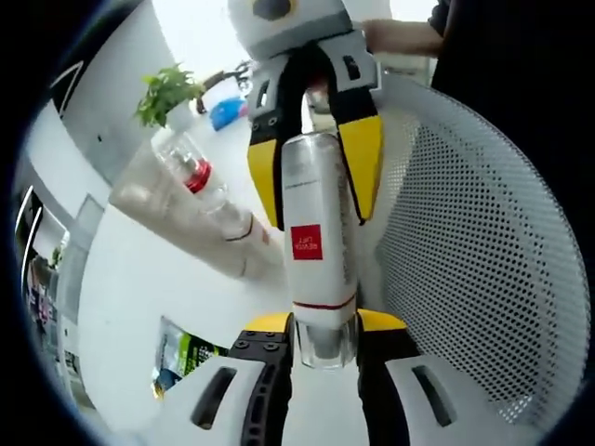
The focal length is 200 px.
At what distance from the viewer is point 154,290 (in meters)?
0.246

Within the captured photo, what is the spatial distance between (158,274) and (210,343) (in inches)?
7.09

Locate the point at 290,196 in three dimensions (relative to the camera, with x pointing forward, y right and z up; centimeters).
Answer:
(8.7, -1.2, 1.4)

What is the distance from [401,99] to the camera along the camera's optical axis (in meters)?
0.151

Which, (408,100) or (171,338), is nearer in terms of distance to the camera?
(408,100)

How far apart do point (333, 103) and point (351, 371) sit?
0.214 metres

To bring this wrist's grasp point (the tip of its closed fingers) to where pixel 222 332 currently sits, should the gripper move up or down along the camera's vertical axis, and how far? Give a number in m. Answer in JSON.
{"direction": "down", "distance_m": 0.075}

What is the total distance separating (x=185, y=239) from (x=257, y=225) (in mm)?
69

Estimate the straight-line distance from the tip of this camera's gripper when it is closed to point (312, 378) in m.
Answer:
0.104

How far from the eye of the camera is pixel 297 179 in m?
0.085

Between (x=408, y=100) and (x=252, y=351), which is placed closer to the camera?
(x=252, y=351)

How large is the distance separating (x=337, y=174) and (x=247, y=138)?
42.0 centimetres

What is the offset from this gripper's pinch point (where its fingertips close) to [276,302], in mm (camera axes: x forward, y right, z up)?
(81, -43, -32)

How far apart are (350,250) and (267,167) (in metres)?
0.057

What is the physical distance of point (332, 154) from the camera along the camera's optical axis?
81mm

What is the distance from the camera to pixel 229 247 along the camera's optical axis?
16.8cm

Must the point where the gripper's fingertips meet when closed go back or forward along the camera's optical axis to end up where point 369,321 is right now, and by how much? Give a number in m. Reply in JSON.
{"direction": "back", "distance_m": 0.034}

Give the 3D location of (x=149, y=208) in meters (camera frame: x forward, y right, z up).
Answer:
(0.091, -0.107, 0.013)

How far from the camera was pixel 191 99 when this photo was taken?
0.631 metres

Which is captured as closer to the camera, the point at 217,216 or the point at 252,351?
the point at 252,351

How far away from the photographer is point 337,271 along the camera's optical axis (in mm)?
82

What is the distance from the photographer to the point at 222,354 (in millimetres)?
178

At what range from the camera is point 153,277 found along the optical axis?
261 mm

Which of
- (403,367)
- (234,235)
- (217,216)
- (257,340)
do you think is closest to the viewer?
(403,367)

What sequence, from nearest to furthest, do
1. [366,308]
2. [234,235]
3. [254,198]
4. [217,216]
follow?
[217,216]
[234,235]
[366,308]
[254,198]

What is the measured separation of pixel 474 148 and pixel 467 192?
33 millimetres

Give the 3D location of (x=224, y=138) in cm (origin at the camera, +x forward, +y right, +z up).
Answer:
(45.3, -25.1, 24.2)
